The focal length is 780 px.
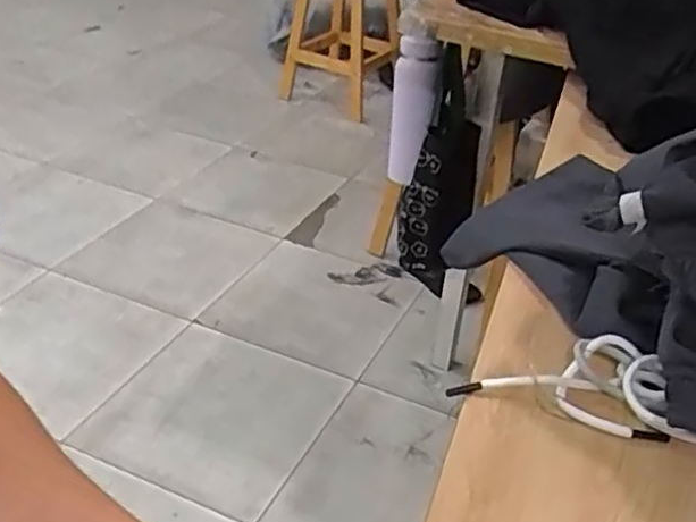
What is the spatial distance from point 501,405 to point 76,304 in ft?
4.959

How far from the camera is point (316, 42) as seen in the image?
2.800 m

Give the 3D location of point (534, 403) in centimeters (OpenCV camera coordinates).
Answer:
(12.0, 9.2, 49.6)

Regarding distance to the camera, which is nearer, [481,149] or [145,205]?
[481,149]

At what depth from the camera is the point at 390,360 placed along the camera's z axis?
1.676 metres

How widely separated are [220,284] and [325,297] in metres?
0.252

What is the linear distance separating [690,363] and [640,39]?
64.1 centimetres

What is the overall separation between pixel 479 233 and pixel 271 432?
85.8 centimetres

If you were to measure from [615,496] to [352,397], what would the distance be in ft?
3.758

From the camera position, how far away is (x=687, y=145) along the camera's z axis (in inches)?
17.96

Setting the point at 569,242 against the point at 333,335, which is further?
the point at 333,335

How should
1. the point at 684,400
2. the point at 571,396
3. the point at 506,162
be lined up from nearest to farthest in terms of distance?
the point at 684,400 → the point at 571,396 → the point at 506,162

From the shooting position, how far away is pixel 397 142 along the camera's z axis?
1323 mm

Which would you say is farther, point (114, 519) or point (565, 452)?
point (565, 452)

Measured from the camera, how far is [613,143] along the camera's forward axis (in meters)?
0.847

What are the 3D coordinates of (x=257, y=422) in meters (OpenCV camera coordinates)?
(-0.168, 0.300, 1.455)

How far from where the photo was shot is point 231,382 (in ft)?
5.196

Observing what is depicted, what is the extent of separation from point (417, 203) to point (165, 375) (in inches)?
25.38

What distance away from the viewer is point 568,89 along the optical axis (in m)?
0.957

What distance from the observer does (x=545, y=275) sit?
61.2cm

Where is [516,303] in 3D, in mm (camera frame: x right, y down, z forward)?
(129, 33, 591)

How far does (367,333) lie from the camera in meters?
1.750

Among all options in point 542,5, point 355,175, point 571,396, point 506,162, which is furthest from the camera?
point 355,175
